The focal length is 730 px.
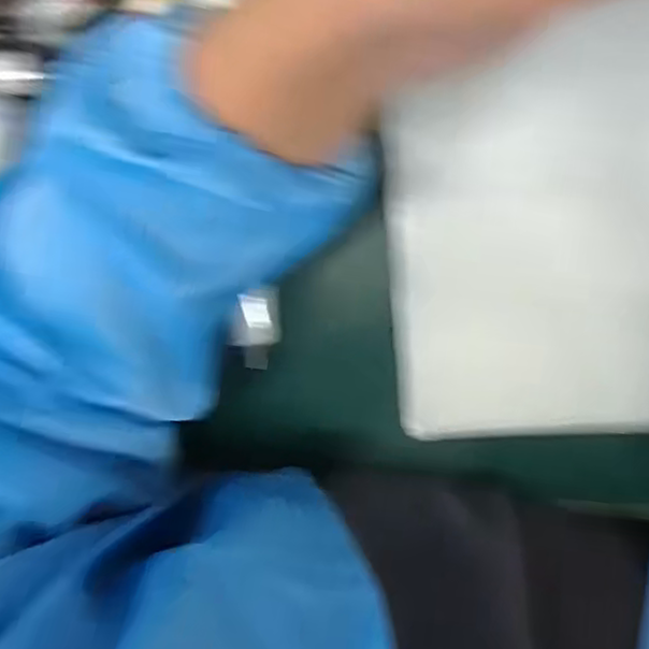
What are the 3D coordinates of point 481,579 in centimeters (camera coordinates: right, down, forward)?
(6.1, 9.7, 27.7)

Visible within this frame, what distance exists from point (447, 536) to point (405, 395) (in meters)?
0.086

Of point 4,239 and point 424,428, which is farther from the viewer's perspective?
point 424,428

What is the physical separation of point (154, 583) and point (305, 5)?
18.4 centimetres

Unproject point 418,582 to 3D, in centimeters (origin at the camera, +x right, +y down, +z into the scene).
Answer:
(3.6, 9.3, 27.0)

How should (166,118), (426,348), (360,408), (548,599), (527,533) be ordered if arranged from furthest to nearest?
(360,408) > (426,348) > (527,533) > (548,599) > (166,118)

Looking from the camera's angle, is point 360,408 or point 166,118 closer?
point 166,118

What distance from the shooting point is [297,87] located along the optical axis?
0.728 ft

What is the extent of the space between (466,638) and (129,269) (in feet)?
0.562

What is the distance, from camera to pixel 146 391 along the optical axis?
30.7 centimetres

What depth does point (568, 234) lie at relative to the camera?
0.349m

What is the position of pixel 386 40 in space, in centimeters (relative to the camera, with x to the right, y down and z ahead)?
(1.9, -8.5, 21.4)

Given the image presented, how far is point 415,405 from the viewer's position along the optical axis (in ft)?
1.223

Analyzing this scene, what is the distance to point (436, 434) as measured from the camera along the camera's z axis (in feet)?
1.227

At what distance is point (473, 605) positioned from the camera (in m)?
0.262

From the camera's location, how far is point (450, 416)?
374mm

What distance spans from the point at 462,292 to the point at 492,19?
0.172 meters

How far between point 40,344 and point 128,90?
0.098 m

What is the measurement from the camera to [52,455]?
30.8 cm

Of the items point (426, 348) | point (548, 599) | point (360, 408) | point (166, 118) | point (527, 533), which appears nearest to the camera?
point (166, 118)

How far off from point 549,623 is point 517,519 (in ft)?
0.232

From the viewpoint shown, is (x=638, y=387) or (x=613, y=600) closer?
(x=613, y=600)

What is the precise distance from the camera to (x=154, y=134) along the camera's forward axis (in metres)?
0.232
